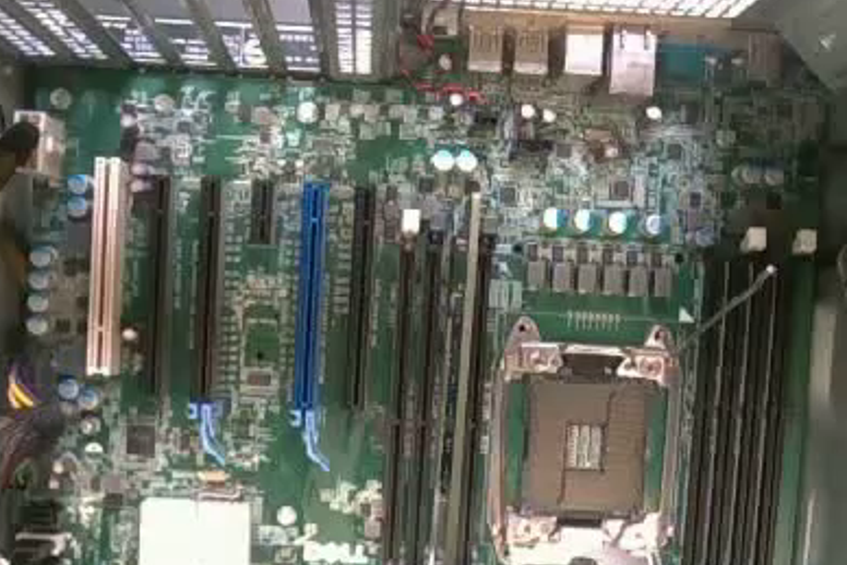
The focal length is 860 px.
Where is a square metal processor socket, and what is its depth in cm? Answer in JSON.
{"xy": [586, 457], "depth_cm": 35.2}
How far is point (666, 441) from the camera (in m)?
0.353
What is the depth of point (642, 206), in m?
0.348
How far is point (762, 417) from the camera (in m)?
0.352
